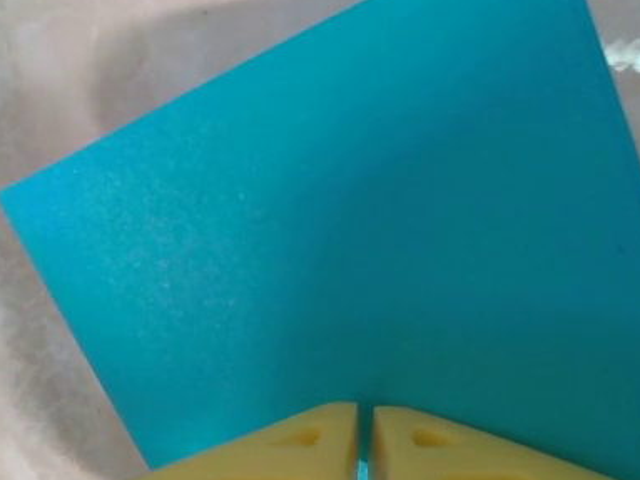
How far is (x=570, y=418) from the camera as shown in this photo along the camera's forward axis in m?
0.07

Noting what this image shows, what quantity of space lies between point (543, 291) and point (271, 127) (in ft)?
0.13

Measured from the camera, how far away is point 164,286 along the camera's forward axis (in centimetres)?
11.0

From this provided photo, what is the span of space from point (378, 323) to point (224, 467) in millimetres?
25

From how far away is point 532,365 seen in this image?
73 mm

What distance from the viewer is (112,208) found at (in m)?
0.11

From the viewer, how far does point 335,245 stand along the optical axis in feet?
0.28

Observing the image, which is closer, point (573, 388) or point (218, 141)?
point (573, 388)

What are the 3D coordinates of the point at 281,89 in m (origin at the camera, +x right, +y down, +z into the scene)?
(-0.005, -0.019, 0.084)

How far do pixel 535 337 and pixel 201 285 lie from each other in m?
0.05

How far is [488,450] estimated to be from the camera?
7.5cm

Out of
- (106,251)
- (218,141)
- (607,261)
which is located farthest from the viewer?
(106,251)

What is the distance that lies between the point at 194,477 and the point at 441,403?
0.101 feet

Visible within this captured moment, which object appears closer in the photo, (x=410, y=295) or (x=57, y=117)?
(x=410, y=295)

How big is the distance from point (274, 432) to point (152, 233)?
0.04m

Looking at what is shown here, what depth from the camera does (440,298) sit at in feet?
0.26

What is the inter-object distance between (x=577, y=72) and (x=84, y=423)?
0.468 ft

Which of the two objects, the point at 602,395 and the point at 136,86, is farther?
the point at 136,86

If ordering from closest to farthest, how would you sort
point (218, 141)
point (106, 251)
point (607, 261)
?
point (607, 261) < point (218, 141) < point (106, 251)

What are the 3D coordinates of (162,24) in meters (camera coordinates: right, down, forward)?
(-0.024, -0.033, 0.100)

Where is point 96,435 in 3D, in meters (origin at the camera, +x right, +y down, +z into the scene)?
(-0.052, 0.045, 0.160)

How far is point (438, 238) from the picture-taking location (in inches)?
2.99

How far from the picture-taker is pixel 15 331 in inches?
6.89
